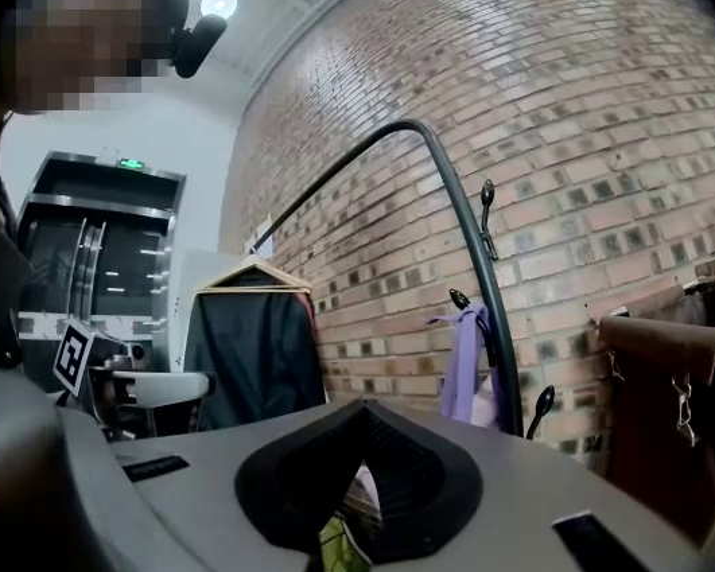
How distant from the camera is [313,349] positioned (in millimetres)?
753

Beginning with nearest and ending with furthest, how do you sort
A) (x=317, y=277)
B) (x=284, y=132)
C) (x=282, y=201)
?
(x=317, y=277) → (x=282, y=201) → (x=284, y=132)

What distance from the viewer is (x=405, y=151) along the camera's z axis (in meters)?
0.607

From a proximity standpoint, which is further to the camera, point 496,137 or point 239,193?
point 239,193

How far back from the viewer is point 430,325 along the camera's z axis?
1.685ft

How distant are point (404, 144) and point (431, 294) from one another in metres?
0.516

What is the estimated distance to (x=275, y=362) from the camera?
0.700 meters

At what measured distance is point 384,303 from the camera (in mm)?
617

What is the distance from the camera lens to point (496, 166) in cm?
42.1

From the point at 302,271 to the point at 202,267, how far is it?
0.979 metres

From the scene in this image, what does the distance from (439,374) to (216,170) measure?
355.7cm

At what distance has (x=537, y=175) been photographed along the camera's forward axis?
35.4cm

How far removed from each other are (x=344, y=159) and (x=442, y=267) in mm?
372

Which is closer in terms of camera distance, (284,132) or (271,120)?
(284,132)

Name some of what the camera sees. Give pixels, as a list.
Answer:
- wooden hanger (257, 288)

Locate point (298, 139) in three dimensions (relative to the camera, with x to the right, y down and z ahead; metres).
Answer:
(-0.381, -0.932, 1.129)

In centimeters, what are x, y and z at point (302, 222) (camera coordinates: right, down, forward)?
(-27.0, -31.0, 96.5)

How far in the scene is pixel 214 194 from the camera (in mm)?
2369
